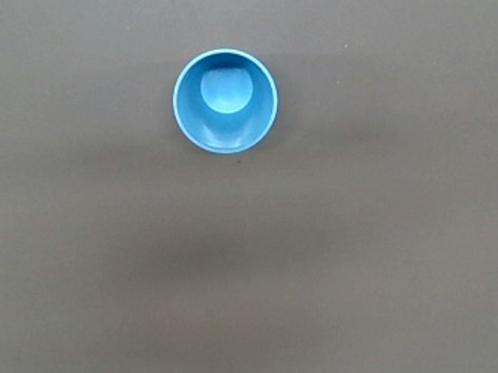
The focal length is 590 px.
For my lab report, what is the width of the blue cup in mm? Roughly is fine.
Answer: 90
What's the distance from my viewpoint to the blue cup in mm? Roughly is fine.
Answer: 529
